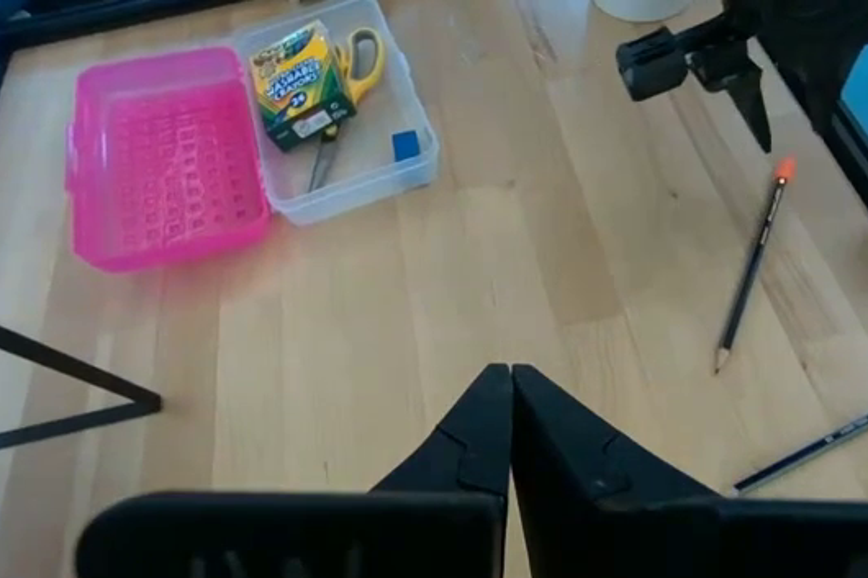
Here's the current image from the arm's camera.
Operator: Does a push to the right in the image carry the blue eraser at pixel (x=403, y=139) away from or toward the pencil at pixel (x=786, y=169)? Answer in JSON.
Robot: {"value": "toward"}
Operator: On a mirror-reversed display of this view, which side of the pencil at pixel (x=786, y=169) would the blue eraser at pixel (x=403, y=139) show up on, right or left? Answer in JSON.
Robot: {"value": "right"}
